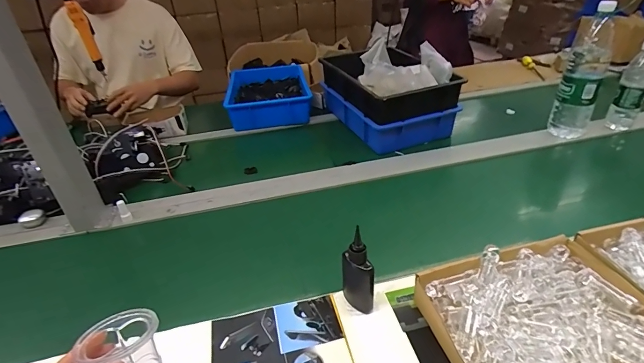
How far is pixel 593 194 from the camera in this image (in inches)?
35.80

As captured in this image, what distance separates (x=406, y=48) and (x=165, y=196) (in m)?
1.434

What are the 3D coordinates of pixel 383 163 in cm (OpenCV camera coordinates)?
(15.7, -4.5, 90.2)

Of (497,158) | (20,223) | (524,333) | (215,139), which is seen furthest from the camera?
(215,139)

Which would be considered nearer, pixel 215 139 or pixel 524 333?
pixel 524 333

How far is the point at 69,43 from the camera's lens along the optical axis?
1282 millimetres

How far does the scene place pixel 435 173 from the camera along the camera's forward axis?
89.1 centimetres

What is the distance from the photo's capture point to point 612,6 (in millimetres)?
780

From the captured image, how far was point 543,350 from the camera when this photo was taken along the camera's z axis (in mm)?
421

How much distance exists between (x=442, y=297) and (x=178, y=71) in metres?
1.347

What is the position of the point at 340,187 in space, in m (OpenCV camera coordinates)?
(0.046, 0.015, 0.862)

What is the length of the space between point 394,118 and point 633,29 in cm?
105.8

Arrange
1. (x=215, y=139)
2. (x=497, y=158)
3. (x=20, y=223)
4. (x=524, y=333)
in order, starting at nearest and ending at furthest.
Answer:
1. (x=524, y=333)
2. (x=20, y=223)
3. (x=497, y=158)
4. (x=215, y=139)

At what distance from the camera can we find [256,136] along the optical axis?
114.6 centimetres

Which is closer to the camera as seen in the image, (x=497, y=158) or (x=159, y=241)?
(x=159, y=241)

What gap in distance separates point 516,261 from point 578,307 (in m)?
0.094

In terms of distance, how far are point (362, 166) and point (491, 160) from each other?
0.328m

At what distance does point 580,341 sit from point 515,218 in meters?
0.530

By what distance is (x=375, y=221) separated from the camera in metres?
0.939

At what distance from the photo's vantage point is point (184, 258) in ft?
2.819

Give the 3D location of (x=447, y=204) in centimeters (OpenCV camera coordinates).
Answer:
(32.9, 6.1, 92.6)

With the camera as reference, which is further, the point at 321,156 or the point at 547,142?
the point at 321,156

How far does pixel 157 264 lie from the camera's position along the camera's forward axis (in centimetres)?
84.9
